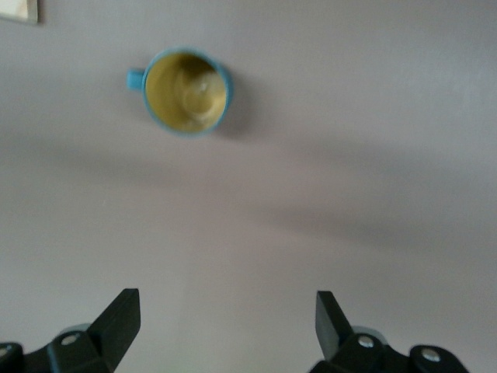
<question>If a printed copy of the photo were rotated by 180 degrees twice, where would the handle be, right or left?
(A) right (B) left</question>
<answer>(B) left</answer>
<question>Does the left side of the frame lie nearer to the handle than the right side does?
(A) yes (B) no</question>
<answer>(A) yes</answer>
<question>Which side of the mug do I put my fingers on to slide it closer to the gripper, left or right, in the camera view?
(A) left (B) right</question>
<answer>(A) left</answer>
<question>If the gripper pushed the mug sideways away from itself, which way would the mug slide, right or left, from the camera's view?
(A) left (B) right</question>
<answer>(A) left</answer>
